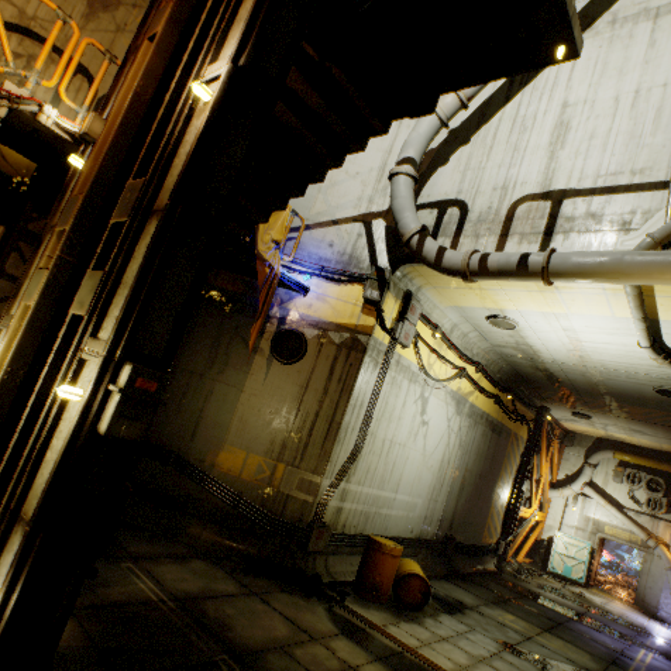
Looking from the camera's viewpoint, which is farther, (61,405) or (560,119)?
(560,119)

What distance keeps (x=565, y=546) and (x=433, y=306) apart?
53.0ft

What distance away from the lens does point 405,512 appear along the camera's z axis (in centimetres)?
1195

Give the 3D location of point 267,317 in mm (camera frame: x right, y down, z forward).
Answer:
(-1518, -355, 10467)

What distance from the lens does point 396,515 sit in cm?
1166

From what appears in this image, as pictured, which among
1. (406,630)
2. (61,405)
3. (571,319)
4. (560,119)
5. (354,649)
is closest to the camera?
(61,405)

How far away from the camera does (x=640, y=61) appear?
27.7ft

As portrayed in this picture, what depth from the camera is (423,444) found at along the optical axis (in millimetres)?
12264

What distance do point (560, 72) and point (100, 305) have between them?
9932 mm

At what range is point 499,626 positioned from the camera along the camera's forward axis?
32.2 feet

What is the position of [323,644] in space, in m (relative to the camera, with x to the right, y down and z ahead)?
(-0.17, 4.64, 6.39)

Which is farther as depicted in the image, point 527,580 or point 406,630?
point 527,580

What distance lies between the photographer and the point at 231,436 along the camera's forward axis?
9.86 m

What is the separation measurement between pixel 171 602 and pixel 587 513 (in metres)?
21.1

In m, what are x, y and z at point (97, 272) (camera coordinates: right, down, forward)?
(-2.33, -0.59, 4.70)

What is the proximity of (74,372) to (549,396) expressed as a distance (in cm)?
1730

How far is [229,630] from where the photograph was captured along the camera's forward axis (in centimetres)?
601

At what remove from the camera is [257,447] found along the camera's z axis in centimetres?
974

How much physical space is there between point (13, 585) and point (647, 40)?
12.2 metres

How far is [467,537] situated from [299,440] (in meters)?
9.07

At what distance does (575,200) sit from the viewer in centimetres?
815

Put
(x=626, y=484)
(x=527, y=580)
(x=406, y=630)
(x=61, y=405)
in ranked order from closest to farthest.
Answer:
(x=61, y=405) < (x=406, y=630) < (x=527, y=580) < (x=626, y=484)

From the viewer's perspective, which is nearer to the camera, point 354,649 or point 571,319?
point 354,649
